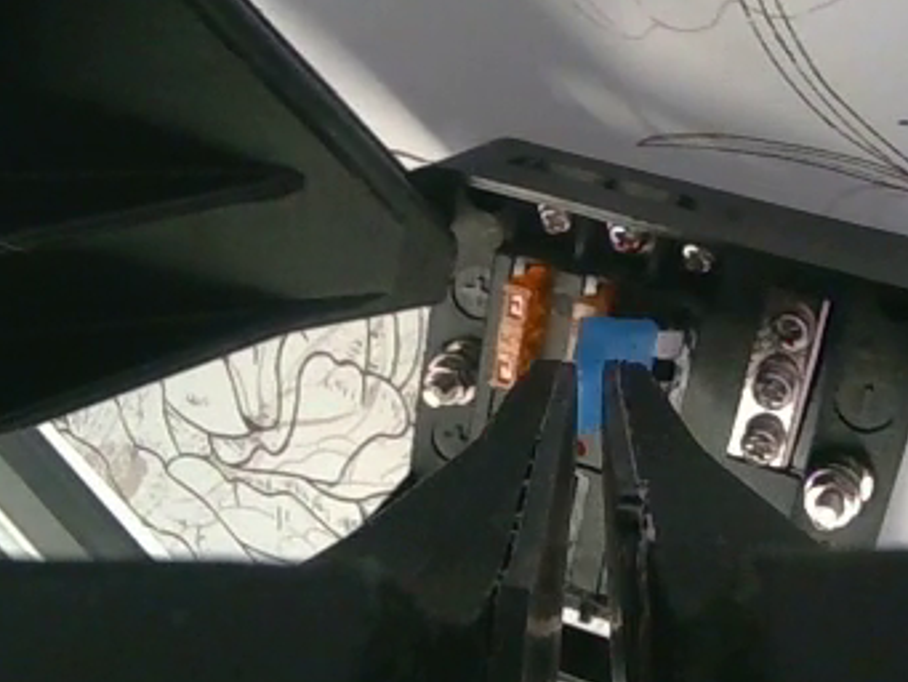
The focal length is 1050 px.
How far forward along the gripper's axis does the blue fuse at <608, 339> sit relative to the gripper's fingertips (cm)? 1.4 centimetres.
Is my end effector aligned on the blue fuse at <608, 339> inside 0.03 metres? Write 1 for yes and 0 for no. 1
